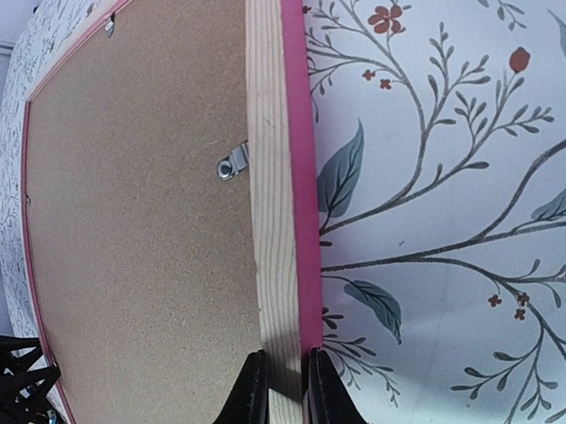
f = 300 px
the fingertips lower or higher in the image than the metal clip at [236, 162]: Lower.
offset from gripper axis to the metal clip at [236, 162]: Left by 1.9cm, up by 5.7cm.
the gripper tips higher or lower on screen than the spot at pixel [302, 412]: Higher.
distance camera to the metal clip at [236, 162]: 10.8cm.
